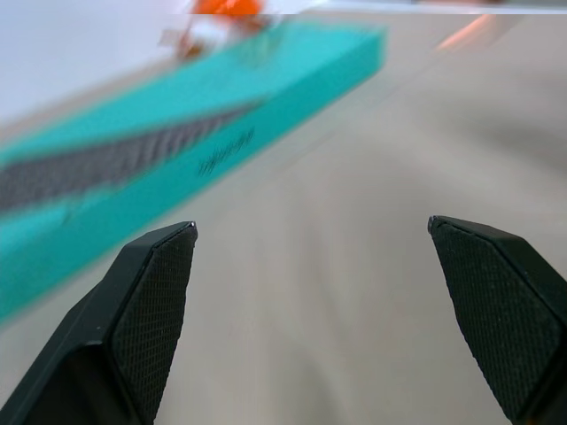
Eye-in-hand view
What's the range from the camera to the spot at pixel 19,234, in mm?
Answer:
221
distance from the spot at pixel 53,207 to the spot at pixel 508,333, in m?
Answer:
0.27
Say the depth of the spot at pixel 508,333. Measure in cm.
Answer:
7
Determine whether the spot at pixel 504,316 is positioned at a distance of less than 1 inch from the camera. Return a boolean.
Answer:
False
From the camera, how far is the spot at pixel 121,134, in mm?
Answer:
313
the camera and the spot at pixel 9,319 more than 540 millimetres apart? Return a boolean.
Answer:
False
